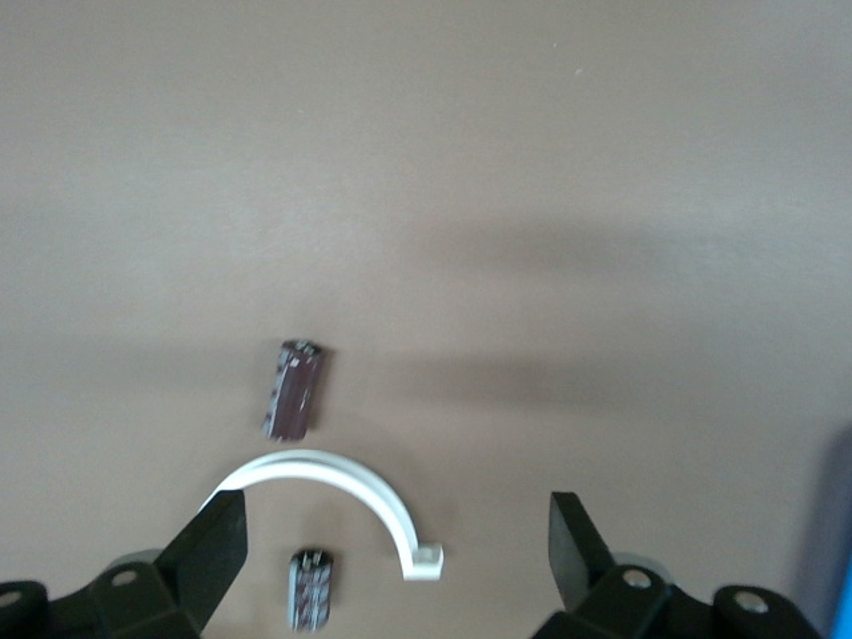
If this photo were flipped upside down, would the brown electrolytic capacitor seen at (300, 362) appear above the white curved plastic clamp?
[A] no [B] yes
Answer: [A]
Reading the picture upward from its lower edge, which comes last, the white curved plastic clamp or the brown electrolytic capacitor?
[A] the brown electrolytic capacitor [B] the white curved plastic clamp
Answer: [A]
